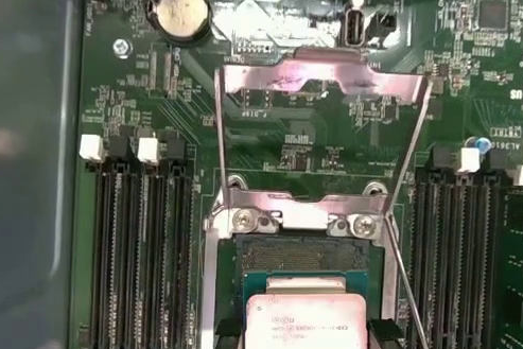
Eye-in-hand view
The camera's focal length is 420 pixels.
To fit around the chip at pixel [491, 9], the fingers should spread 11 millimeters.
The scene depth at the motherboard is 167 millimeters.
